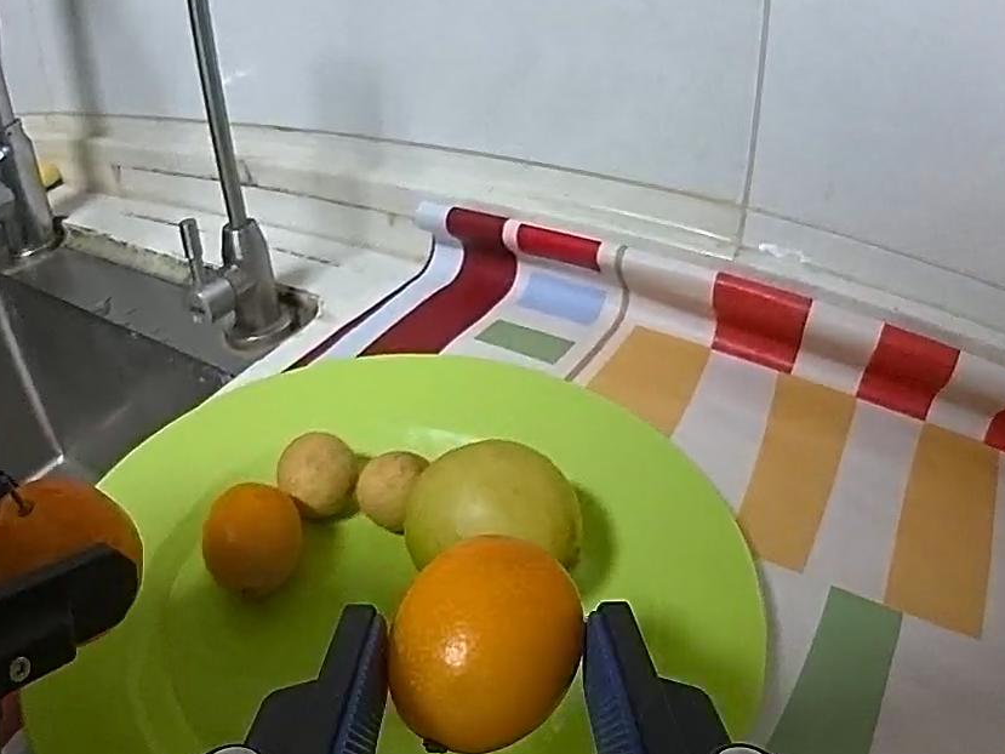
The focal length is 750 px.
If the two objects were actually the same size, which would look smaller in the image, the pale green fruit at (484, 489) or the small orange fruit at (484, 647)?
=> the pale green fruit
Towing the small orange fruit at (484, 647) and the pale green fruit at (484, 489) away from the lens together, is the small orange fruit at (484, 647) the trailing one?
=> yes
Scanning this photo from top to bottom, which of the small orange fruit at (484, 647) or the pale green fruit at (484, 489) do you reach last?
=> the small orange fruit
